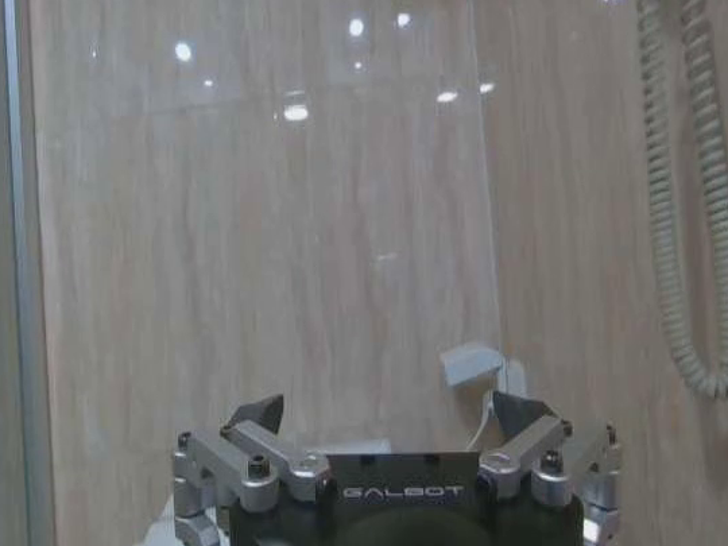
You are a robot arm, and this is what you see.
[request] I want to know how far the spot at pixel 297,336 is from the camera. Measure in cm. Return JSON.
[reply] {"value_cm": 79.2}
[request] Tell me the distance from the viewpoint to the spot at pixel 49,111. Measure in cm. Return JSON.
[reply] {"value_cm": 81.8}
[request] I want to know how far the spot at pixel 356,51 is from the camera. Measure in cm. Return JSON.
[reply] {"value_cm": 80.5}
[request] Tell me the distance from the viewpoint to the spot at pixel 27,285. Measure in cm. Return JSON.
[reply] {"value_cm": 79.5}
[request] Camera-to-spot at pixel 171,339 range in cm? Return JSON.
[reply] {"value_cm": 79.6}
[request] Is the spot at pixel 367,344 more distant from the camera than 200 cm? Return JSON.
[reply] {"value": false}
